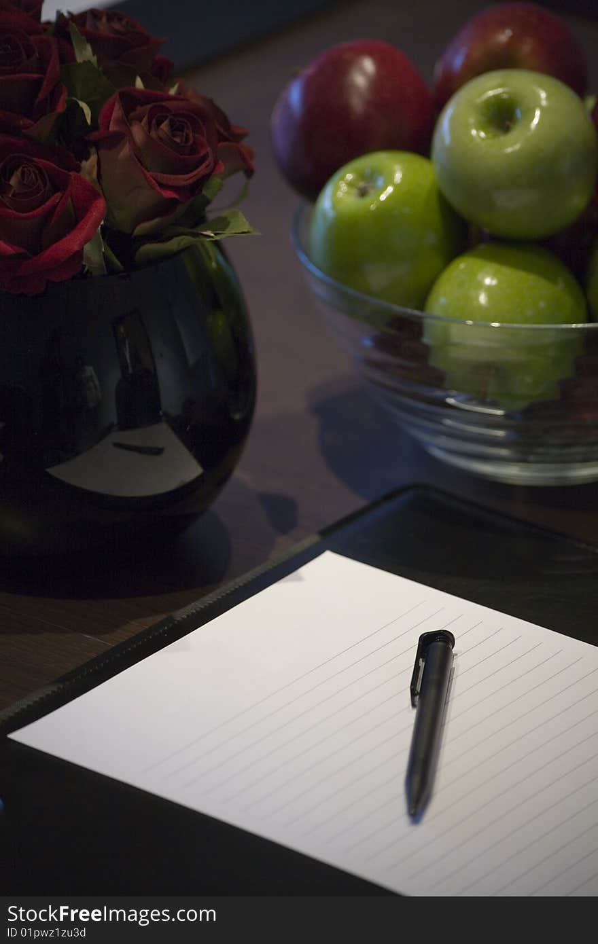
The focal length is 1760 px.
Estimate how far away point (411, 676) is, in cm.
78.3
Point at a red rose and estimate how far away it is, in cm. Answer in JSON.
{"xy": [153, 157], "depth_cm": 79.1}
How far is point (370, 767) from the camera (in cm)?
73.3
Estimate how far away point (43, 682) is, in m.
0.80
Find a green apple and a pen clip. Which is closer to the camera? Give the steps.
Green apple: pixel (500, 307), depth ≈ 88.6 cm
Pen clip: pixel (423, 658), depth ≈ 78.8 cm
Compare the depths: 78.8 < 88.6
Closer: pen clip
